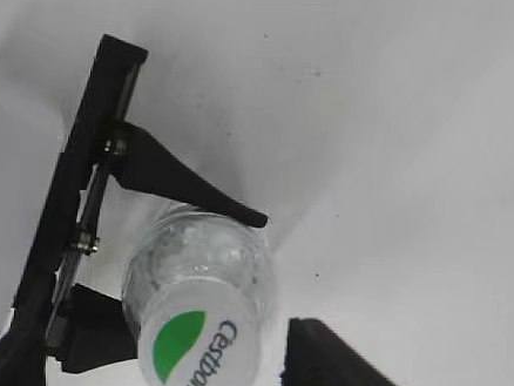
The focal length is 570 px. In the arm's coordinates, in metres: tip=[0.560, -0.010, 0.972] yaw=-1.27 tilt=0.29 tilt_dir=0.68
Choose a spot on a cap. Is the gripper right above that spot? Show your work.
Cap: pixel (201, 349)
Where the gripper would land: (174, 337)
Offset right in the image ≈ 0.006 m
Offset up in the image ≈ -0.003 m
Image right, in the arm's axes = (cos(yaw), sin(yaw)) = (cos(-1.27), sin(-1.27)) = (0.296, -0.955)
Image up, in the arm's axes = (-sin(yaw), cos(yaw)) = (0.955, 0.296)
Move = offset right × image right + offset up × image up = 0.006 × (0.296, -0.955) + (-0.003) × (0.955, 0.296) = (-0.001, -0.007) m
Goal = tip + move = (0.560, -0.010) + (-0.001, -0.007) = (0.559, -0.017) m
Length of the move = √((-0.001)² + (-0.007)²) = 0.007 m
Lined up (within 0.02 m)? 0.007 < 0.02, so yes
